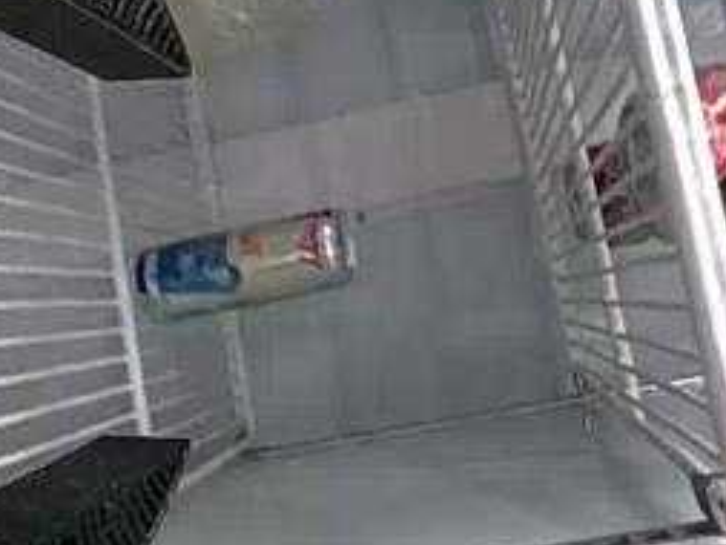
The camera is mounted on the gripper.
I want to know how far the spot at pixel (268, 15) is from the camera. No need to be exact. 16 inches
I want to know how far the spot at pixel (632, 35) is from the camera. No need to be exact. 7 inches
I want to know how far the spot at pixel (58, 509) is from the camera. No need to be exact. 5 inches
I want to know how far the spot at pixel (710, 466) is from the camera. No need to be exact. 9 inches
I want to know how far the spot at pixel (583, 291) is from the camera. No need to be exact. 20 inches
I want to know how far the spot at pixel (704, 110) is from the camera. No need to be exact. 8 inches
